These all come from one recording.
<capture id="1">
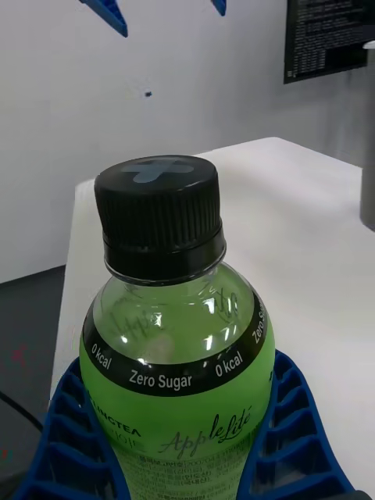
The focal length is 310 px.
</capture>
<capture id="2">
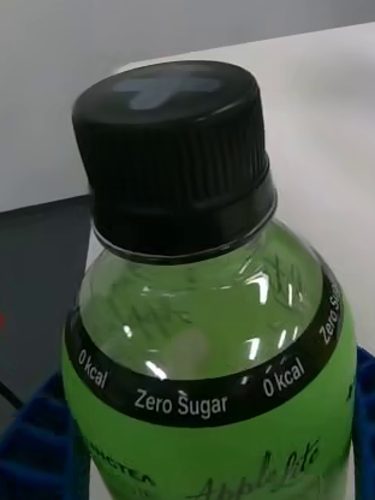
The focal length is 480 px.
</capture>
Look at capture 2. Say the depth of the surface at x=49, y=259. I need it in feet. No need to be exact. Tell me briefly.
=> Looks like 5 feet.
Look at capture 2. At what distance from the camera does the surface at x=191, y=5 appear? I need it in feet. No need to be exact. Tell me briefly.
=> Roughly 5 feet.
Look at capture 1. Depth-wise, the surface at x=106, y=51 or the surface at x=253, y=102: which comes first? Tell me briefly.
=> The surface at x=106, y=51 is closest.
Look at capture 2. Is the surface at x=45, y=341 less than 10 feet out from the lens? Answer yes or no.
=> yes
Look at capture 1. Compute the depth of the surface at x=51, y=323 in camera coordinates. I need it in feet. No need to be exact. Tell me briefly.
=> Approximately 5 feet.
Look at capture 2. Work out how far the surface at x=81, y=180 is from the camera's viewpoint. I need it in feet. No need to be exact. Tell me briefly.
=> Approximately 6 feet.
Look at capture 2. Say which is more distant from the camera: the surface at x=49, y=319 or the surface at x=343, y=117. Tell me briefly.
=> It would be the surface at x=49, y=319.
